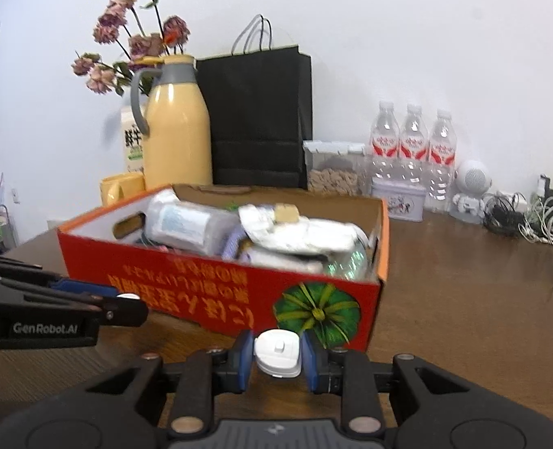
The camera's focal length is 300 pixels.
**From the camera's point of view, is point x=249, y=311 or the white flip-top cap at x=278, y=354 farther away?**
point x=249, y=311

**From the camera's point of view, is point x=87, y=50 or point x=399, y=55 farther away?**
point x=87, y=50

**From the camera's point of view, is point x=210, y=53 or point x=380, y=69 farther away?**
point x=210, y=53

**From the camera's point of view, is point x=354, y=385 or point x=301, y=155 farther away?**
point x=301, y=155

